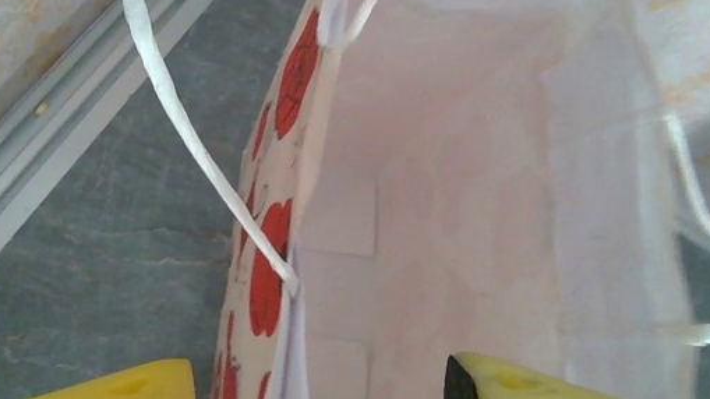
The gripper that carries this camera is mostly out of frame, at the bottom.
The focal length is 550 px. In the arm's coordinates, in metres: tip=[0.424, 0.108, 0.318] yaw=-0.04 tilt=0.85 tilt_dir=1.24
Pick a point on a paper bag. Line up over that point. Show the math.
Paper bag: pixel (458, 172)
Spot straight below the gripper: (187, 382)
Error right in the picture ≈ 0.137 m
Error up in the picture ≈ 0.113 m
Picture right, in the arm's axes = (cos(yaw), sin(yaw)) = (cos(-0.04), sin(-0.04)) = (0.999, -0.040)
Picture up, in the arm's axes = (-sin(yaw), cos(yaw)) = (0.040, 0.999)
Move = error right × picture right + error up × picture up = 0.137 × (0.999, -0.040) + 0.113 × (0.040, 0.999) = (0.141, 0.107) m
Target = tip + move = (0.424, 0.108) + (0.141, 0.107) = (0.565, 0.215) m
Length of the move = √(0.141² + 0.107²) = 0.177 m
Already lined up (within 0.02 m)? 0.177 ≥ 0.02, so no
